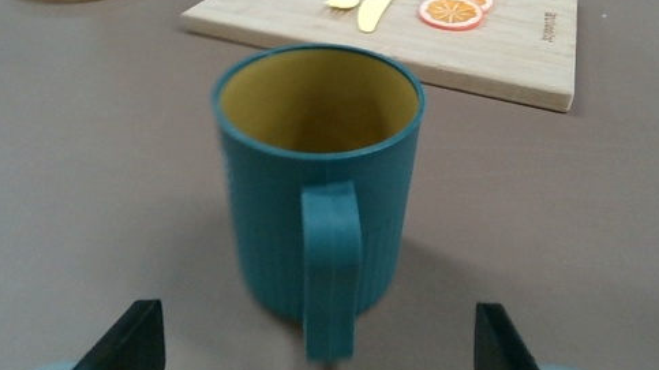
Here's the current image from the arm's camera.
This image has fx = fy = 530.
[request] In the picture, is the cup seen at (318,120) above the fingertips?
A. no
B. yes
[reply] B. yes
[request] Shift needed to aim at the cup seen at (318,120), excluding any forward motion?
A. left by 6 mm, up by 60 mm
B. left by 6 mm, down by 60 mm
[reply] A. left by 6 mm, up by 60 mm
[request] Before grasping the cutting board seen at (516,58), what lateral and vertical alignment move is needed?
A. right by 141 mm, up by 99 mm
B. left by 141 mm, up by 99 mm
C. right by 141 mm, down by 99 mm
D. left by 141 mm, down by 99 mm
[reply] A. right by 141 mm, up by 99 mm
